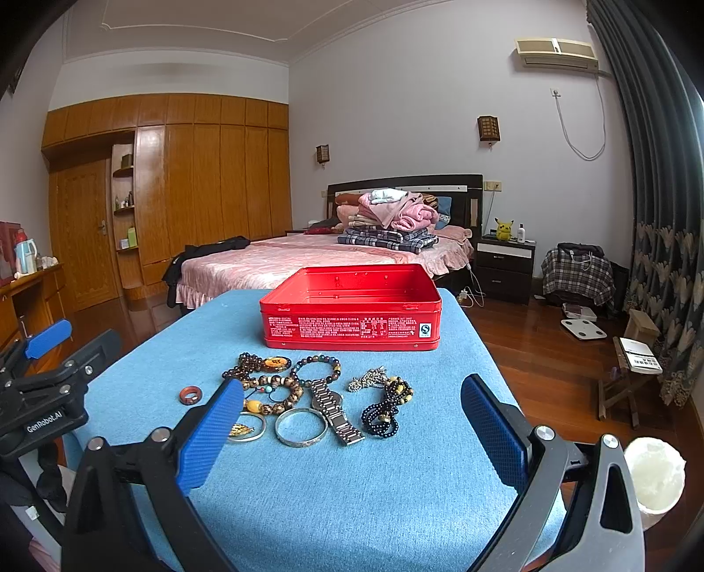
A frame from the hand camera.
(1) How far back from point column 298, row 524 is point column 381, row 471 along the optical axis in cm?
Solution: approximately 4.5 cm
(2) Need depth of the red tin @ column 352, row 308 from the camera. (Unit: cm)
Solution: approximately 33.8 cm
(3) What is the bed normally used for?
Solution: It is used for sleeping and resting.
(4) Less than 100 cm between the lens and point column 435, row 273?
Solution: no
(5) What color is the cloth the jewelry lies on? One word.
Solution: Blue
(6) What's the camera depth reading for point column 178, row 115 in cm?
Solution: approximately 222.1 cm
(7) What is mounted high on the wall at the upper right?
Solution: It is an air conditioner unit.
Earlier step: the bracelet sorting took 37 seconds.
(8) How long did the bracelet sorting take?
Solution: 37 seconds
